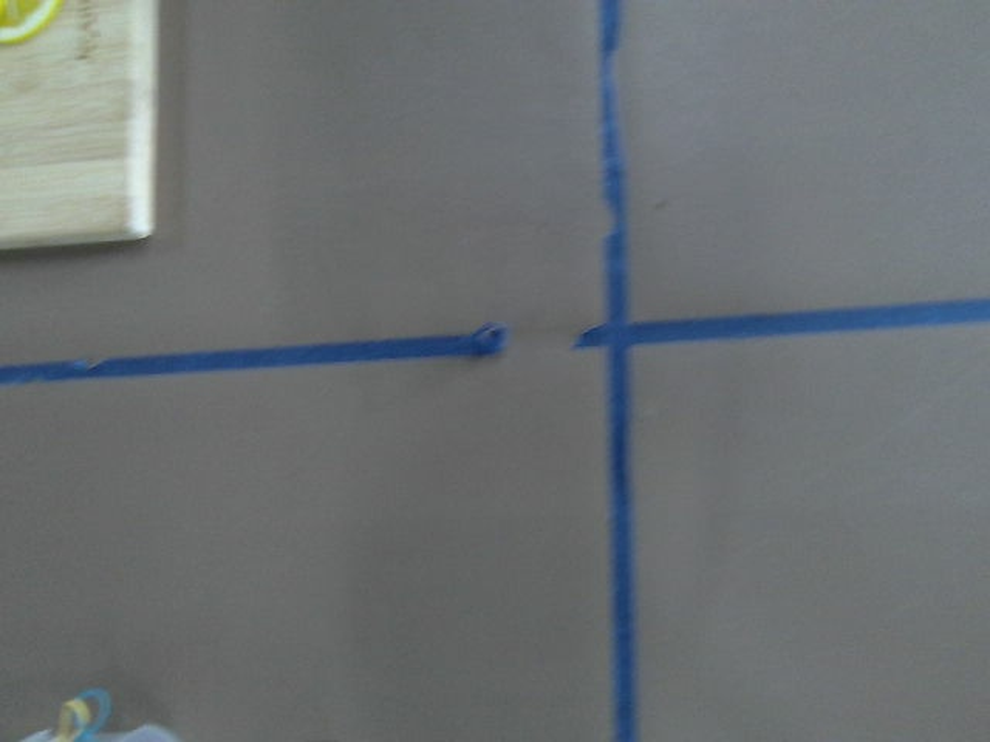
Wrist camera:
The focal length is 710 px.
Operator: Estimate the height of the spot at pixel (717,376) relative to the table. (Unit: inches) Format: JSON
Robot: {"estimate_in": 0.0}
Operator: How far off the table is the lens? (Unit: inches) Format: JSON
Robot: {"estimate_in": 13.1}
